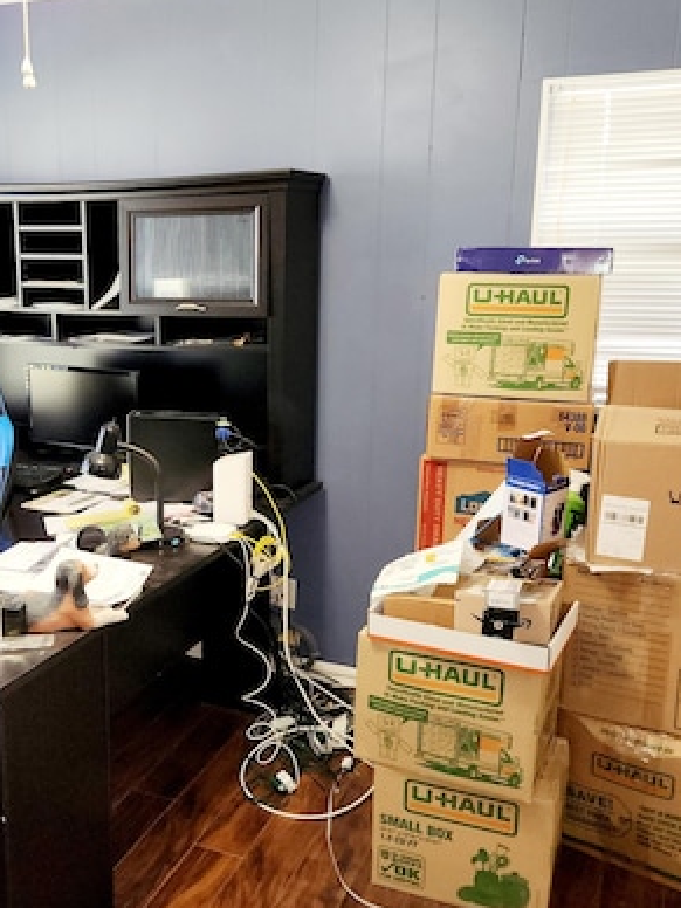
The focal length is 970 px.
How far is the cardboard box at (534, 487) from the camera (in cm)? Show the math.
Endpoints: (535, 436), (525, 553)
Physical size ~ 30.1 cm
Size in pixels = sqrt((535 - 525)**2 + (553 - 436)**2) = 117 px
Depth = focal length * physical size / size in pixels = 970 * 30.1 / 117 = 249.5 cm
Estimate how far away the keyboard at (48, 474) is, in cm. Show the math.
Endpoints: (10, 474), (76, 474)
Physical size ~ 24.8 cm
Size in pixels = 76 - 10 = 66 px
Depth = focal length * physical size / size in pixels = 970 * 24.8 / 66 = 364.5 cm
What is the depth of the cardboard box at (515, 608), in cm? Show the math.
Endpoints: (454, 603), (564, 612)
Physical size ~ 25.7 cm
Size in pixels = sqrt((564 - 454)**2 + (612 - 603)**2) = 110 px
Depth = focal length * physical size / size in pixels = 970 * 25.7 / 110 = 226.6 cm
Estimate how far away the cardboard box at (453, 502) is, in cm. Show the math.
Endpoints: (428, 456), (428, 547)
Physical size ~ 27.5 cm
Size in pixels = 547 - 456 = 91 px
Depth = focal length * physical size / size in pixels = 970 * 27.5 / 91 = 293.1 cm
